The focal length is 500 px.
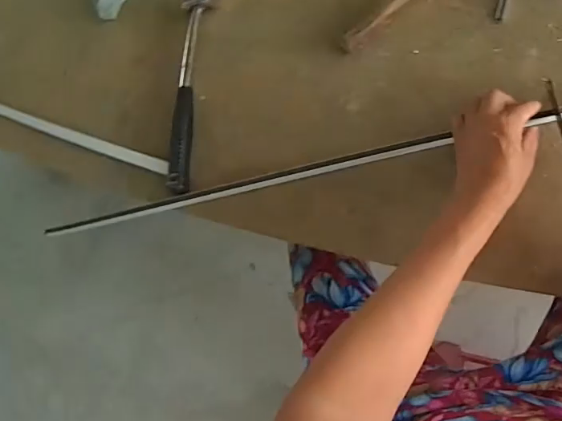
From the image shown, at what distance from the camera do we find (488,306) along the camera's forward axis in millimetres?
926

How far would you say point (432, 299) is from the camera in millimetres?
376

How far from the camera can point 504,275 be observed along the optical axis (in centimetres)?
45.5

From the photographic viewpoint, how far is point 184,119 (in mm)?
616

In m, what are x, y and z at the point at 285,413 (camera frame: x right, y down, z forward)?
(-0.007, 0.142, 0.337)

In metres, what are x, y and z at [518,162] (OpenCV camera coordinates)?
(0.208, -0.042, 0.401)

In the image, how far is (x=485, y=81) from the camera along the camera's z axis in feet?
1.611

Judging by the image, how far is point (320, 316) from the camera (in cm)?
57.5

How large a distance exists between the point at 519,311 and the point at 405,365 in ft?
2.117

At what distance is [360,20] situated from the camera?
0.559 m

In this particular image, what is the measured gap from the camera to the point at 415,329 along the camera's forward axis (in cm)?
37.0

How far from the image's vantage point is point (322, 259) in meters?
0.616

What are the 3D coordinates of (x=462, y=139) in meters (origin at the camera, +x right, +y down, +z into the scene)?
(0.170, -0.067, 0.441)
